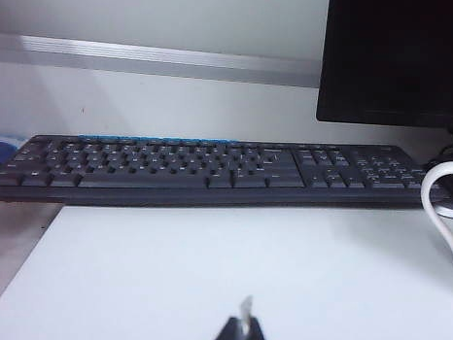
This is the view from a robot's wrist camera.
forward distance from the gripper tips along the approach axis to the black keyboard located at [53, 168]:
28.6 centimeters
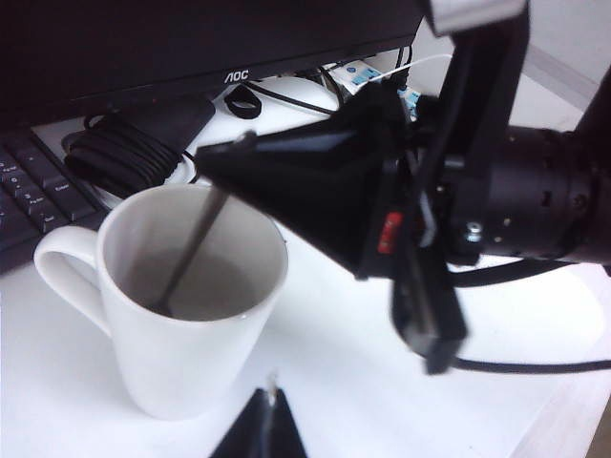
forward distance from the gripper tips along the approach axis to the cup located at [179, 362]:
7.6 centimeters
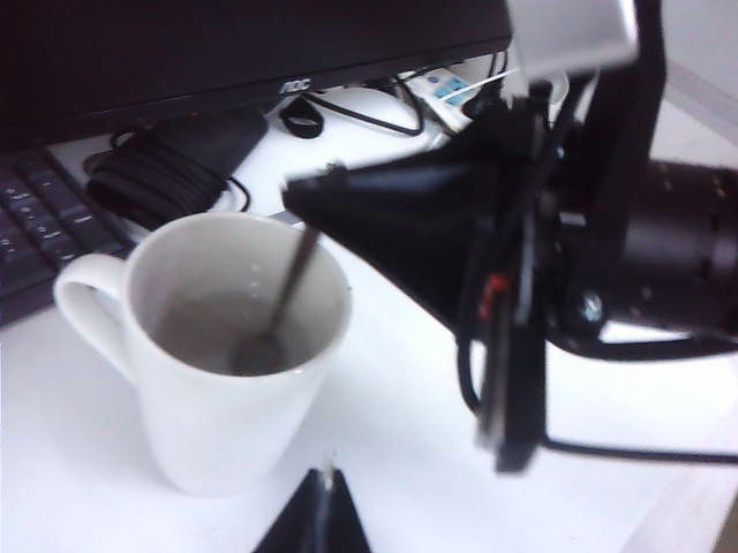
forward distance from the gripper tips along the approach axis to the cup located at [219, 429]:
7.9 centimeters
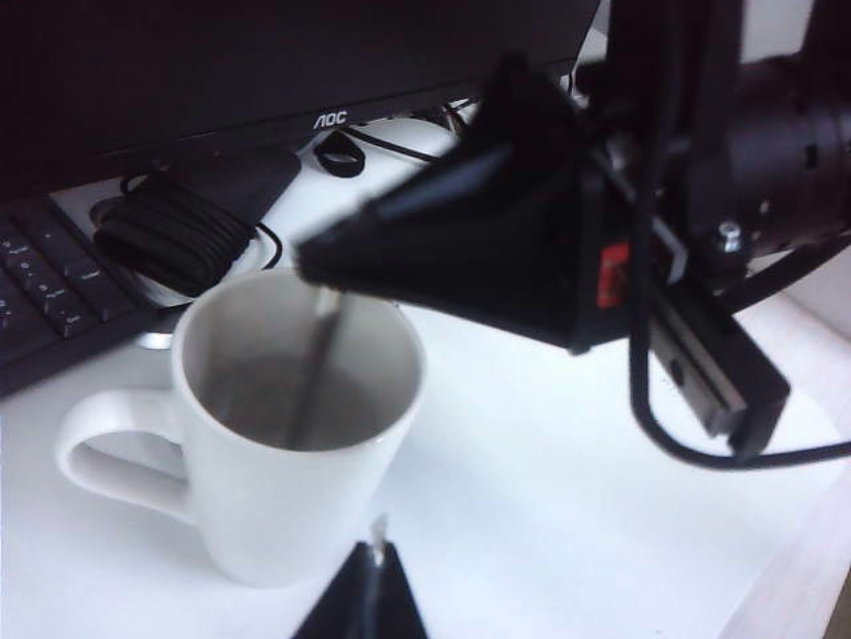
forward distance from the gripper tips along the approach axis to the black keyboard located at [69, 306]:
19.7 centimeters
